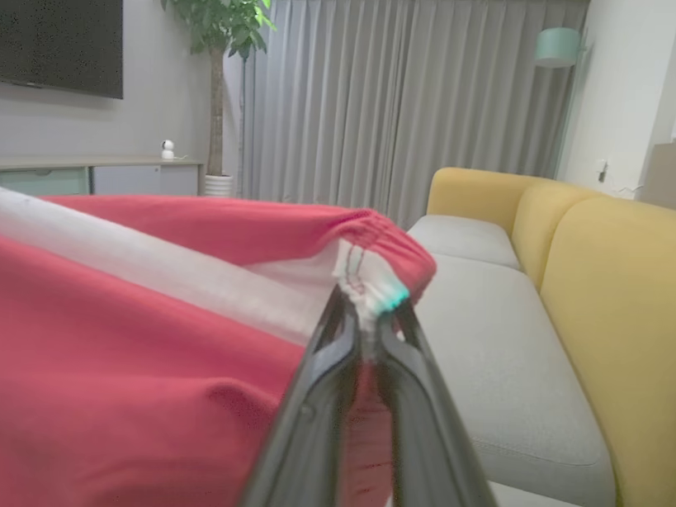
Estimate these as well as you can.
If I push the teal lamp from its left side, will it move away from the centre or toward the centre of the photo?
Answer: away from the centre
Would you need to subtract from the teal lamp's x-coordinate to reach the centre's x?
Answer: yes
